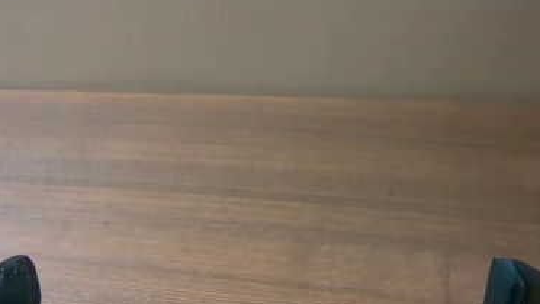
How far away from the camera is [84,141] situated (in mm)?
549

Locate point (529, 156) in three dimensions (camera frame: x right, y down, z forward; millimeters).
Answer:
(268, 4, 487)

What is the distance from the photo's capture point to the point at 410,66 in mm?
612

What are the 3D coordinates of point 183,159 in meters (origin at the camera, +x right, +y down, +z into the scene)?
(-0.092, 0.007, 0.508)

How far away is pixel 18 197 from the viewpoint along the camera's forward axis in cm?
45.8

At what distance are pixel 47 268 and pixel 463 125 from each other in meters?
0.453

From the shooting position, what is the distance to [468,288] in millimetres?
340

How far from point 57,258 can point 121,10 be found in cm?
37.1

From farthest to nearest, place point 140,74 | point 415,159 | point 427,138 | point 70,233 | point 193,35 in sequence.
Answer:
point 140,74
point 193,35
point 427,138
point 415,159
point 70,233

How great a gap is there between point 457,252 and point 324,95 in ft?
1.076

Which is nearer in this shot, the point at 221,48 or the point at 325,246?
the point at 325,246

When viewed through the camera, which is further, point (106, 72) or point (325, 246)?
point (106, 72)

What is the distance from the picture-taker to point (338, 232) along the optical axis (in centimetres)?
39.8

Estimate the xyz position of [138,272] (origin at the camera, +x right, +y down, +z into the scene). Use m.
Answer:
(-0.099, 0.090, 0.366)

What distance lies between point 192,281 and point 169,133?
246 mm

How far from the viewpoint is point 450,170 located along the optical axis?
1.537ft

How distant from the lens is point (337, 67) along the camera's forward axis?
2.059 feet

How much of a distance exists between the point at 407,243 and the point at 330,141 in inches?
6.78

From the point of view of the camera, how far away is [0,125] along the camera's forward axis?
59.7 centimetres

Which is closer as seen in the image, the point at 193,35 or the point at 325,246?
the point at 325,246

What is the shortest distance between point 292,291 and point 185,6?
1.368ft

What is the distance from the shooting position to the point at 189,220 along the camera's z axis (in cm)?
41.9

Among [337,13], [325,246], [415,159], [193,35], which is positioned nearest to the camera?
[325,246]
